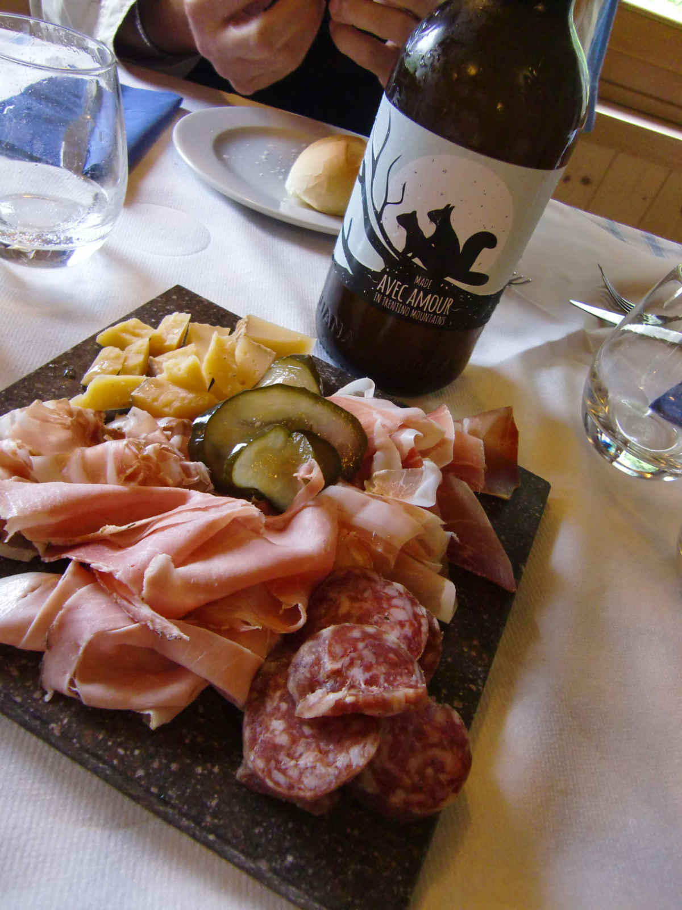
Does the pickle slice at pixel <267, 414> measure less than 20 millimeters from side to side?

No.

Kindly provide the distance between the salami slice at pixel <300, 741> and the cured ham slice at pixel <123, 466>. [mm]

Approx. 136 millimeters.

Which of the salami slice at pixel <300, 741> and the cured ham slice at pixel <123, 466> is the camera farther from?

The cured ham slice.

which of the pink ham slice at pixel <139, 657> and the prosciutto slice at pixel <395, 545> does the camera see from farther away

The prosciutto slice.

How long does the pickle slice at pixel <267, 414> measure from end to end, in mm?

Approx. 77 millimeters.

